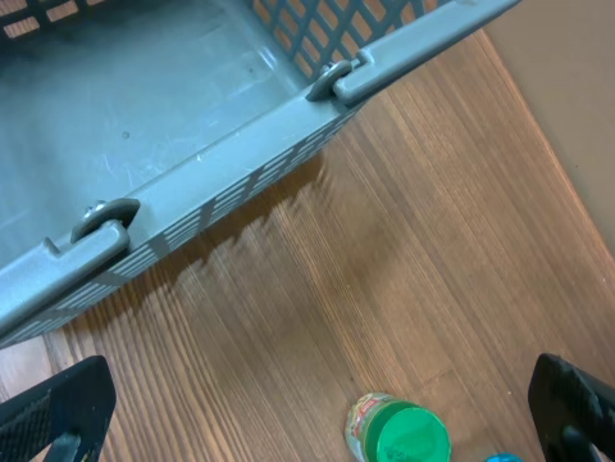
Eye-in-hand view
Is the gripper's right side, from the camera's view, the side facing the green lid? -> yes
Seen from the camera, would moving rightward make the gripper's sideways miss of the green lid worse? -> no
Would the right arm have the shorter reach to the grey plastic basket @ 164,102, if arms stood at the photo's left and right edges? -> no
